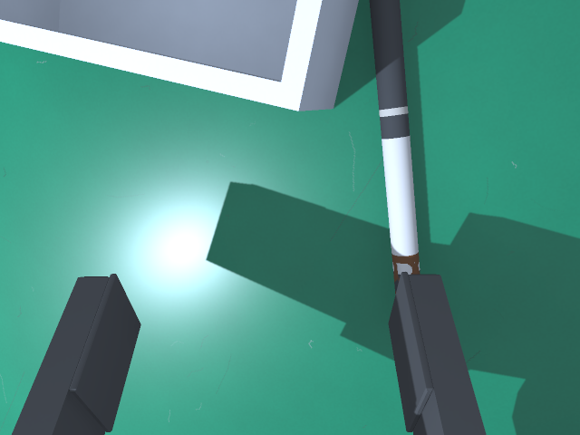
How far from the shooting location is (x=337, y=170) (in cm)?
13.0

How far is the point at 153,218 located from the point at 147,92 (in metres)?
0.040

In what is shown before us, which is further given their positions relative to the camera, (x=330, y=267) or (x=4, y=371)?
(x=4, y=371)

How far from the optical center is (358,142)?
0.414 feet

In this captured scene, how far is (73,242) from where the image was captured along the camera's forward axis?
157 millimetres

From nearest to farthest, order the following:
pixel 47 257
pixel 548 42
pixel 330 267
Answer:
pixel 548 42, pixel 330 267, pixel 47 257

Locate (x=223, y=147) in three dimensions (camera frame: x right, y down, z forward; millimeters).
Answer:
(-20, -21, 136)

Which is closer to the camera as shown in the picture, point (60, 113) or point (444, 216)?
point (444, 216)

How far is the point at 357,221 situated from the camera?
0.433 ft

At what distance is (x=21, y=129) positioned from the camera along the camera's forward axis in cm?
15.1

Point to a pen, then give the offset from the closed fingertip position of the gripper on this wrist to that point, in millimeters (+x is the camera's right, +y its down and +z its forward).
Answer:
(395,135), offset (35, -43, 0)

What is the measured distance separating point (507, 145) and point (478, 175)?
10 millimetres

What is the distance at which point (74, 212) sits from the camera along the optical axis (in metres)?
0.154

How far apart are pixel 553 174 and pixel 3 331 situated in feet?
0.653

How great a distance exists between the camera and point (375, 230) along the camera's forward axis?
13.1 centimetres

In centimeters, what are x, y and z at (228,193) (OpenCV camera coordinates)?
(-1.9, -0.7, 13.9)

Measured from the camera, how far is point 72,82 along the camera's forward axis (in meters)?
0.143

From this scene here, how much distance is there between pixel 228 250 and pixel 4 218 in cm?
8.7
